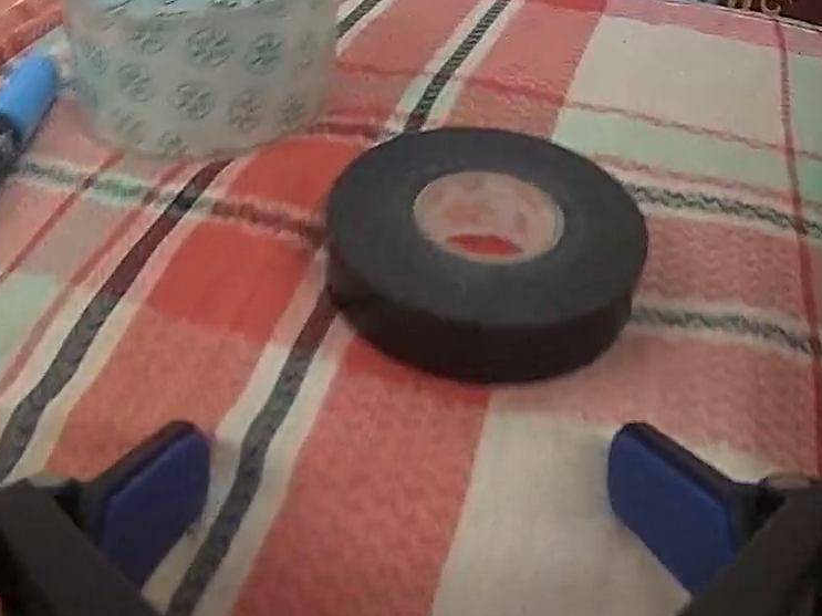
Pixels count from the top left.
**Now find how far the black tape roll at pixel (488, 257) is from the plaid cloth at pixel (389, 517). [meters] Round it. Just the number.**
0.06

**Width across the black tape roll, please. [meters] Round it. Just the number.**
0.07

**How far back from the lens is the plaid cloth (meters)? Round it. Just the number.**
0.15

